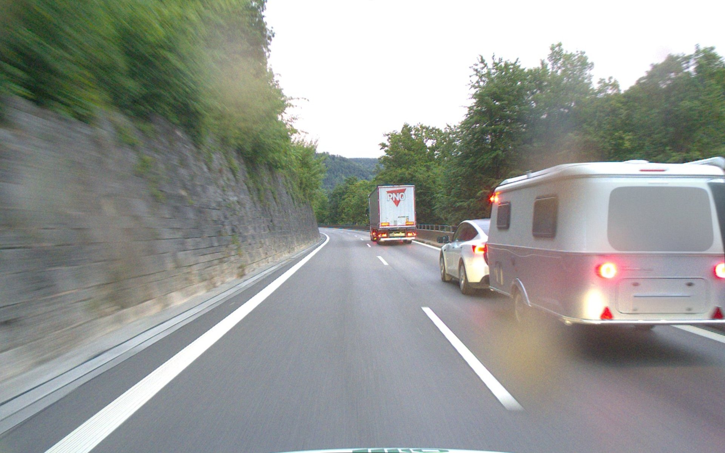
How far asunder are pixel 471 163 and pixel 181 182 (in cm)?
5285

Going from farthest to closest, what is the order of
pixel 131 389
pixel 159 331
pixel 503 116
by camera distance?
pixel 503 116
pixel 159 331
pixel 131 389

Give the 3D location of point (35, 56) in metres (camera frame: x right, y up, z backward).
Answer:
(-4.72, 2.25, -8.64)

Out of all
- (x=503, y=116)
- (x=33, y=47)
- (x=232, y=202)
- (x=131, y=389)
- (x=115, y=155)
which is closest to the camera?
(x=131, y=389)

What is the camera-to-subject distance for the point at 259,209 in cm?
2603

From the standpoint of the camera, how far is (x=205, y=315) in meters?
10.5

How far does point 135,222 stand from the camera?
430 inches

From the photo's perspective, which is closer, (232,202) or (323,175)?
(232,202)

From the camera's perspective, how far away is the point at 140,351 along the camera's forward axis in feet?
24.7

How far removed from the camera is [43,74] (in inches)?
357

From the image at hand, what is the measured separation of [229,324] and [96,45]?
4969 millimetres

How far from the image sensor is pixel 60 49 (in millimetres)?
8889

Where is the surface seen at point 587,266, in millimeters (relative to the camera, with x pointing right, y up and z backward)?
(2262, -429, -6302)

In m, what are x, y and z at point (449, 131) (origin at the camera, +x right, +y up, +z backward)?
(10.49, 11.15, -78.57)

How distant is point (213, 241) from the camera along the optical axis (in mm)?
15980

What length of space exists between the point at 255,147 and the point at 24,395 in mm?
21411

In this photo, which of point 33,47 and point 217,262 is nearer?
point 33,47

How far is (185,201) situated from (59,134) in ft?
18.8

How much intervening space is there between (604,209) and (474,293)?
649 cm

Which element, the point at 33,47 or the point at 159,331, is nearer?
the point at 33,47

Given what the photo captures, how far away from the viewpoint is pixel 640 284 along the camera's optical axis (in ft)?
19.2

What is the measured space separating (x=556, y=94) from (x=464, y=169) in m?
12.0

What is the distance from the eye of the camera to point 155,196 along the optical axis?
1214 centimetres
